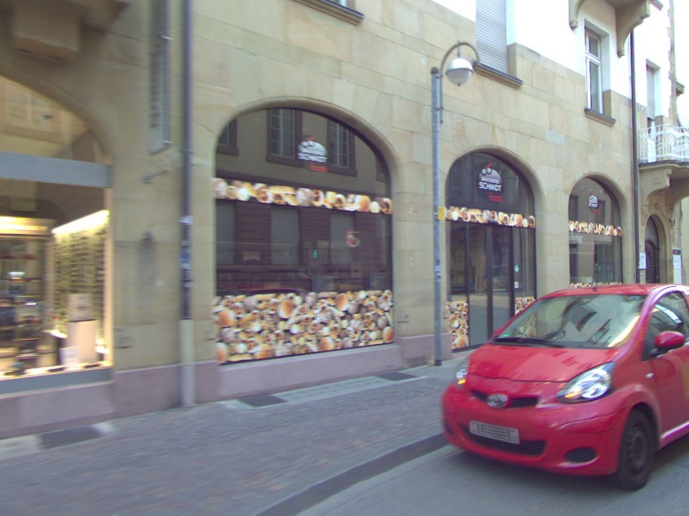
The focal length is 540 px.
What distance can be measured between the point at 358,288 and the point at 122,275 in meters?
3.33

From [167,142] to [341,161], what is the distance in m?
5.88

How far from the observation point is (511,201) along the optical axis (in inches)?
454

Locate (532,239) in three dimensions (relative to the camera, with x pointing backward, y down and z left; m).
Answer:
(-11.09, -0.37, -3.97)

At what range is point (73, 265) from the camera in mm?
8564

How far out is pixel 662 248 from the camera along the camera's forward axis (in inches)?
593

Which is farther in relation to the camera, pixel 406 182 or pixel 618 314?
pixel 406 182

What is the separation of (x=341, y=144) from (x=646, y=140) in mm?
9094

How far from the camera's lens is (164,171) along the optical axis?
5.66m

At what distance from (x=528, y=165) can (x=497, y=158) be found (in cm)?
72

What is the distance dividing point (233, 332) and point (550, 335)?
12.3 ft

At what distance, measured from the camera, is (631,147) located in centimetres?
1341

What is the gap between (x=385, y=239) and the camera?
8.68 m

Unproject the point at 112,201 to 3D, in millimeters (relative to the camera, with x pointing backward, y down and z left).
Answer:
(-5898, -579, 2448)

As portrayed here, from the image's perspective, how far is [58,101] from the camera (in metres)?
5.63

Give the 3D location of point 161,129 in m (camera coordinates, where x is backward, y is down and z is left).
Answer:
(-6.05, -1.36, 2.00)

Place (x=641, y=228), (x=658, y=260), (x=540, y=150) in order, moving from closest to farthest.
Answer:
1. (x=540, y=150)
2. (x=641, y=228)
3. (x=658, y=260)

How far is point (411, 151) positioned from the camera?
8.45m

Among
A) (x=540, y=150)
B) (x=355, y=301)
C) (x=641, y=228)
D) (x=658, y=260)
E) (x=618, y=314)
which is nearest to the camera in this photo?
(x=618, y=314)

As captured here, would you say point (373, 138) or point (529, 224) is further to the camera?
point (529, 224)

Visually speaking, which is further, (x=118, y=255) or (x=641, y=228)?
(x=641, y=228)

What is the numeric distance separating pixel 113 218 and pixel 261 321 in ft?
7.09

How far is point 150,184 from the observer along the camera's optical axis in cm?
600
